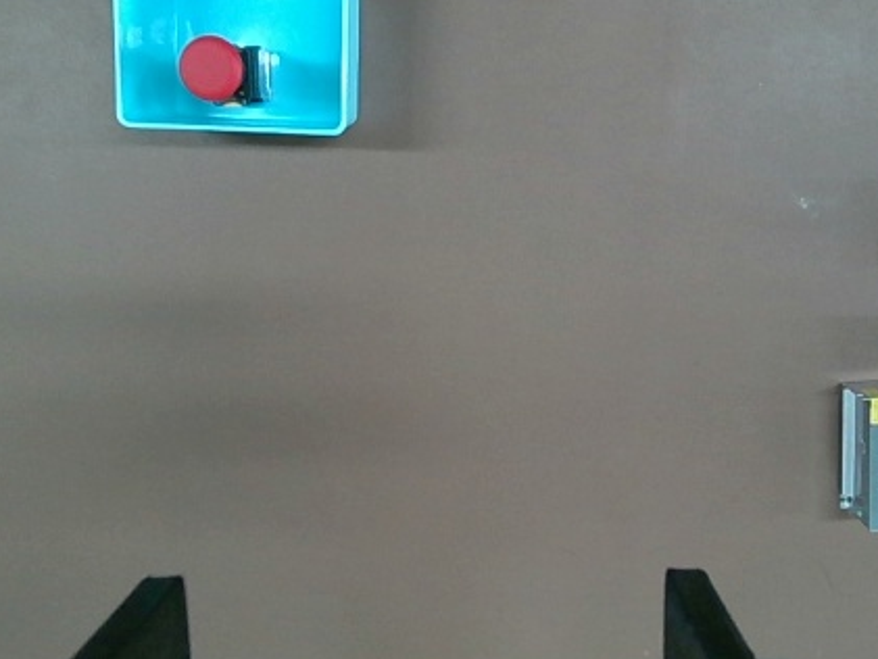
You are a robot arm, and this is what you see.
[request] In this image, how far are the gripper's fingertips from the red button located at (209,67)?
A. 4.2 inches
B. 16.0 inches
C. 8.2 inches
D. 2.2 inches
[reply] B. 16.0 inches
